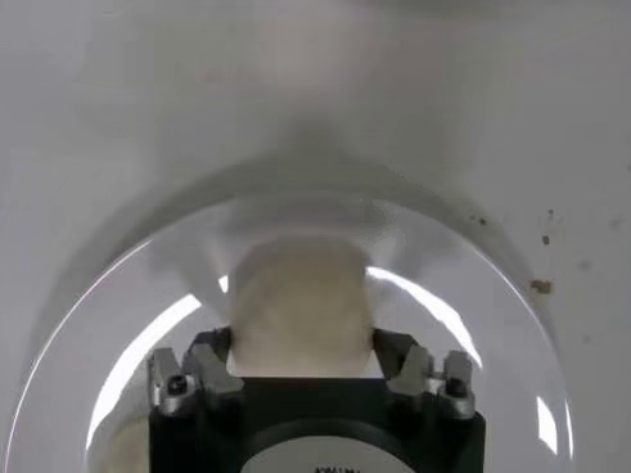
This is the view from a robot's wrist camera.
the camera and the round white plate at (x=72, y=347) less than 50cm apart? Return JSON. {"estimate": true}
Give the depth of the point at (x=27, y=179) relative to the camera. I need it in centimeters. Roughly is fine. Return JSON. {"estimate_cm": 22}
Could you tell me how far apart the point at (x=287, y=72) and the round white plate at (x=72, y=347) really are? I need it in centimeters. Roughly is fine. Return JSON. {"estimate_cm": 19}
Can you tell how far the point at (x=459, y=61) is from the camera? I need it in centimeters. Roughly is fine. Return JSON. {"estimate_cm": 26}
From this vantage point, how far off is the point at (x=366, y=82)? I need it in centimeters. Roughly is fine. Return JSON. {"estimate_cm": 25}
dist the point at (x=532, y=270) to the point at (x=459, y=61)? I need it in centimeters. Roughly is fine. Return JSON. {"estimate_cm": 14}
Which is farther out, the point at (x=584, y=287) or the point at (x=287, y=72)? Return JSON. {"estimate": "point at (x=584, y=287)"}
